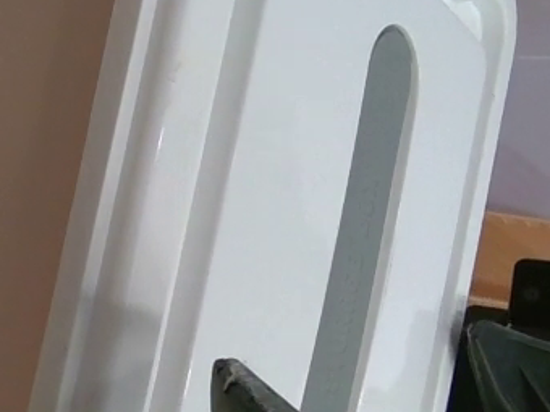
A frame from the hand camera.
1. the depth at the point at [2, 259] in cm? Tell me briefly.
18.4 cm.
2. So how far away from us is the point at [209, 246] in this picture in cm? Tell me briefly.
17.4 cm, roughly.
3. Quick check: how far is the point at [217, 260] from the point at [16, 110] in cm? Tell me briefly.
Roughly 7.3 cm.
4. Estimate depth: the point at [5, 249]. Report lengths in cm. Tell me briefly.
Roughly 18.4 cm from the viewpoint.
5. What's the depth of the point at [198, 206] in this frame in cm? Tell me briefly.
I'd estimate 17.2 cm.
6. How far is the point at [16, 110] from where the picture was taken in cm? Tell me briefly.
19.1 cm, roughly.
7. I want to know how far the point at [217, 260] is from the camera. Report lengths in cm. Tell me briefly.
The point at [217, 260] sits about 17.7 cm away.
8. Can you tell how far the point at [135, 403] is from the camera in cm? Tell me briefly.
It's roughly 16.3 cm from the lens.
